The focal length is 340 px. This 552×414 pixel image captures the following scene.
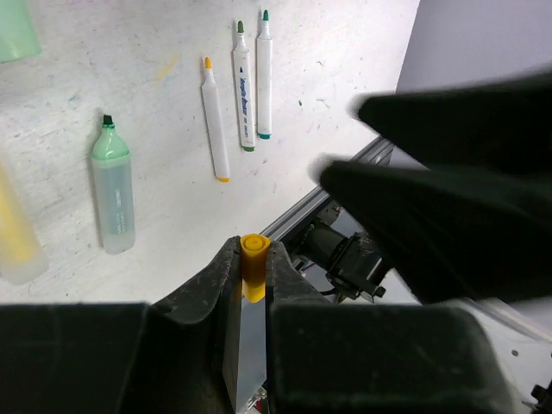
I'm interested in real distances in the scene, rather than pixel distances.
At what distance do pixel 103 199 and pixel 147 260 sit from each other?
3.57 inches

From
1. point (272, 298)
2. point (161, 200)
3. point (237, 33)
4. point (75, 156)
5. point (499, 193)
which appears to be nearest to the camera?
point (272, 298)

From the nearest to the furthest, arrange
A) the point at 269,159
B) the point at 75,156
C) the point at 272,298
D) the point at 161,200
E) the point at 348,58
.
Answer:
1. the point at 272,298
2. the point at 75,156
3. the point at 161,200
4. the point at 269,159
5. the point at 348,58

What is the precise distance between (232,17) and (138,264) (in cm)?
20.9

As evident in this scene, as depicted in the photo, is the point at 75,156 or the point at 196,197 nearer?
the point at 75,156

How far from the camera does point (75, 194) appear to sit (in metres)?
0.215

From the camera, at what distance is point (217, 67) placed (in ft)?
0.834

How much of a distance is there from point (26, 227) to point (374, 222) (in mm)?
186

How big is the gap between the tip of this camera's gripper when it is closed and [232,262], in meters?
0.037

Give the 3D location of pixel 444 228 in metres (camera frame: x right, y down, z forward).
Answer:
(0.065, 0.007, 0.124)

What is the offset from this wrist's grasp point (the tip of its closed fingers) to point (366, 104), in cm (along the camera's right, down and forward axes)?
(5.6, -7.1, 2.5)

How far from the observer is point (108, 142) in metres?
0.203

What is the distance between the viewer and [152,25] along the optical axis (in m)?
0.201

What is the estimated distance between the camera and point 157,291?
0.328 meters

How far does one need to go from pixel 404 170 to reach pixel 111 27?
0.172 m

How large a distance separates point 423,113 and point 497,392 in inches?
6.15

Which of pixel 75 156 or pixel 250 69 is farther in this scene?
pixel 250 69

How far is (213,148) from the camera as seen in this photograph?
29.1 cm

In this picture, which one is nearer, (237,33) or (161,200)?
(237,33)

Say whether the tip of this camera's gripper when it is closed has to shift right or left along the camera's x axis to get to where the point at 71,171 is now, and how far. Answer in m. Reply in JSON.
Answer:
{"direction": "left", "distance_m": 0.116}

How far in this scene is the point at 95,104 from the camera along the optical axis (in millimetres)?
197

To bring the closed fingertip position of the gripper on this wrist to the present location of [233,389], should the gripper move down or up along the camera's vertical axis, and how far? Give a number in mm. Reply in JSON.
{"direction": "down", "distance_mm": 30}

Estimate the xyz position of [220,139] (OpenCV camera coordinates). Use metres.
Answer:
(-0.042, -0.061, 0.290)

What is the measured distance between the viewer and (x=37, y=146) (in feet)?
0.602

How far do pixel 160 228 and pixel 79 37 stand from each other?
15.6 cm

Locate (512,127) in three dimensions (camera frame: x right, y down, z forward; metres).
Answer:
(0.108, -0.037, 0.148)

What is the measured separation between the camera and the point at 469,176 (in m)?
0.117
